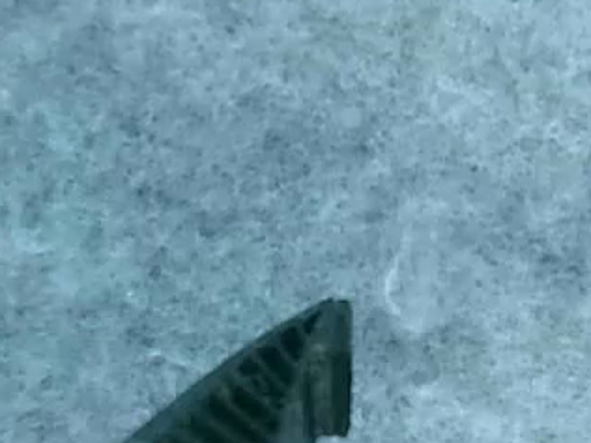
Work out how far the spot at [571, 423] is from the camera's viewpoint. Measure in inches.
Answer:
5.3
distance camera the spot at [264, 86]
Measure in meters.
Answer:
0.138
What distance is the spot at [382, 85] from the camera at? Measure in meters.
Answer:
0.136
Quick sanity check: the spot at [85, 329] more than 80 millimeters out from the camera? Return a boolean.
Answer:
true
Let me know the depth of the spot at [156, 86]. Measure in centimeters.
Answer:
13.9
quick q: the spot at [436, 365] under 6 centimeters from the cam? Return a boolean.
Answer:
false
